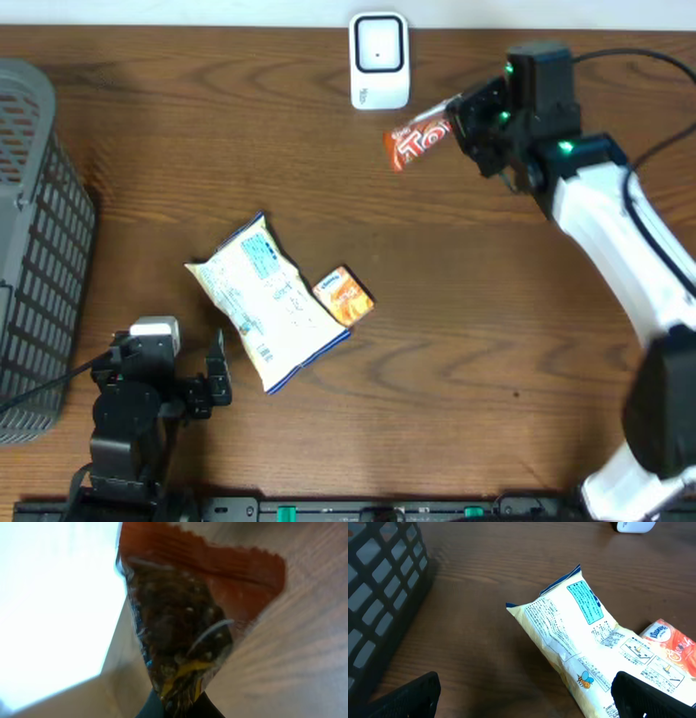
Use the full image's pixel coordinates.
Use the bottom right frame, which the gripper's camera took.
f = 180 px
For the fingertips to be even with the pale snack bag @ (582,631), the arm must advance 112 mm.
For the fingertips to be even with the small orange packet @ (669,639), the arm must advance 119 mm.
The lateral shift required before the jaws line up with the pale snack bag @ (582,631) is 71 mm right.
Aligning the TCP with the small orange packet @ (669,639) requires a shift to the right.
